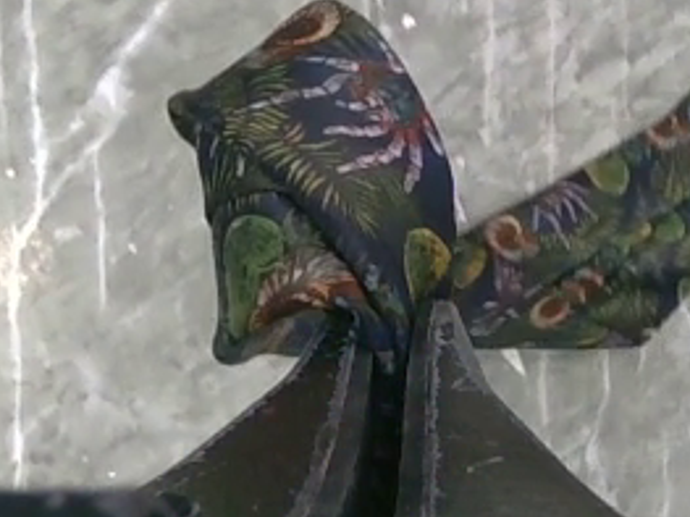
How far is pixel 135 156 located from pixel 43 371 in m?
0.084

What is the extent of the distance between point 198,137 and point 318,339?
0.048 m

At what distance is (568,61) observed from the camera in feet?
1.422

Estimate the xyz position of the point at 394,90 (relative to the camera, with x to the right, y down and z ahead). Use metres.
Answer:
(0.008, -0.027, 0.162)

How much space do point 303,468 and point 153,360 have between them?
0.306 meters

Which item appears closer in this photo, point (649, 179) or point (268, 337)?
point (268, 337)

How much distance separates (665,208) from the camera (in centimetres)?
42.7

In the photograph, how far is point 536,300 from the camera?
0.409 meters

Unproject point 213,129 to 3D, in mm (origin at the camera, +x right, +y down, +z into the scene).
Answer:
(-19, -20, 157)

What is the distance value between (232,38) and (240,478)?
13.28 inches

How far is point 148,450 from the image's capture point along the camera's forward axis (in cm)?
38.2

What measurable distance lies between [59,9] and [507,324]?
0.209 m

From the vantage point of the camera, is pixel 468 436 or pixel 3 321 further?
pixel 3 321

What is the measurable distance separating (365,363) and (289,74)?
0.206ft

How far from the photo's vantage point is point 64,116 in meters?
0.387

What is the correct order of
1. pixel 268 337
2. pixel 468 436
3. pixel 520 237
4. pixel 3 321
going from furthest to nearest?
pixel 520 237
pixel 3 321
pixel 268 337
pixel 468 436

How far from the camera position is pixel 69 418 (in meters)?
0.377

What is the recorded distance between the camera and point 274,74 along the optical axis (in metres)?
0.162

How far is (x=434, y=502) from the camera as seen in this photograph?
0.259 ft

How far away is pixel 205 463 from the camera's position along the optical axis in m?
0.089

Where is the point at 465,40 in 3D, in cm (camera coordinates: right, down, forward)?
(5.1, -9.1, 42.4)

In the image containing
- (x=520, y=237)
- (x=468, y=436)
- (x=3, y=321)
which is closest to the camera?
(x=468, y=436)

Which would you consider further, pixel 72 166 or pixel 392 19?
pixel 392 19
